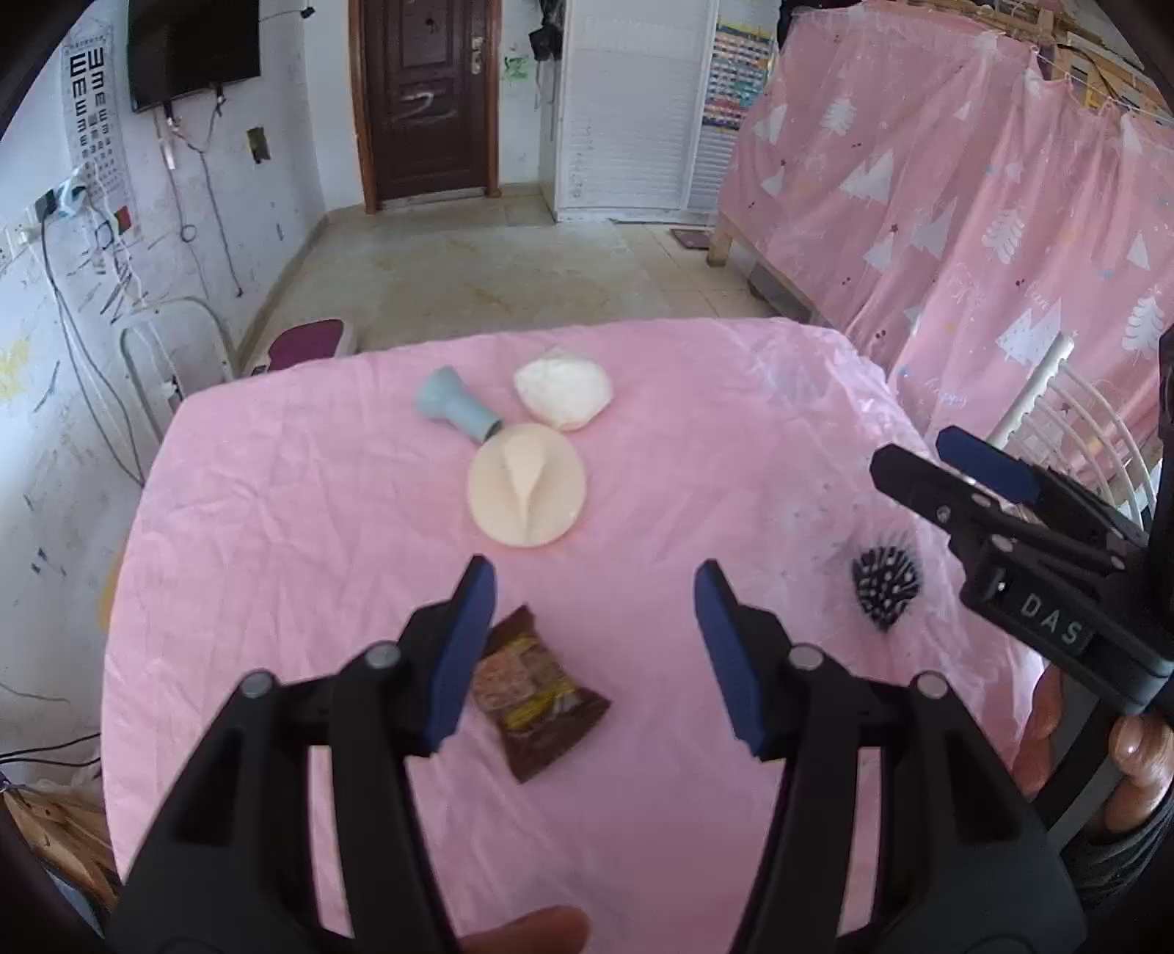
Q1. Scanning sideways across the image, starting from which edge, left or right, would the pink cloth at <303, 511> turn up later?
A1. right

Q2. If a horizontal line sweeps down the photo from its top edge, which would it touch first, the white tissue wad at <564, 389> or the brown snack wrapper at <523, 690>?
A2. the white tissue wad

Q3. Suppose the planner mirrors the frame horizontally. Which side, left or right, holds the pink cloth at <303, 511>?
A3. right

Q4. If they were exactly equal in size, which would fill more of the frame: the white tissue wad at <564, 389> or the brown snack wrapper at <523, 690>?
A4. the brown snack wrapper

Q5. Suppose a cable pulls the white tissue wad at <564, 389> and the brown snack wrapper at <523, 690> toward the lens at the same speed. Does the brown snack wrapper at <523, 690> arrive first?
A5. yes

